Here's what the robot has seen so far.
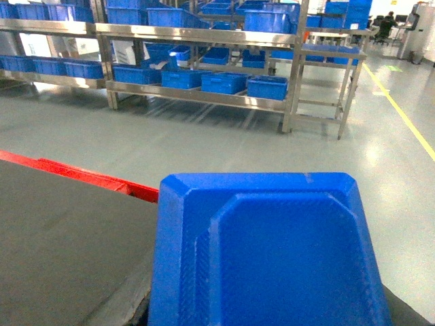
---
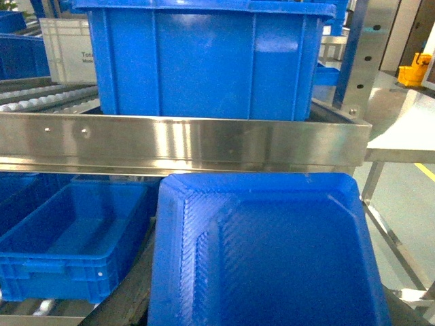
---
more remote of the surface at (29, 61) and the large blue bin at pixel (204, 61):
The surface at (29, 61)
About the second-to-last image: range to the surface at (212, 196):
64 mm
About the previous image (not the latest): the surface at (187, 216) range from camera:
63 mm
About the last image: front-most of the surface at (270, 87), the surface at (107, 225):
The surface at (270, 87)
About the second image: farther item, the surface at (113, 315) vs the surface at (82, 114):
The surface at (82, 114)
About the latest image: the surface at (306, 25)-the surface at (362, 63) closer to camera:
The surface at (306, 25)
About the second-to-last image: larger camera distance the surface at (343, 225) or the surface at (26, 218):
The surface at (26, 218)
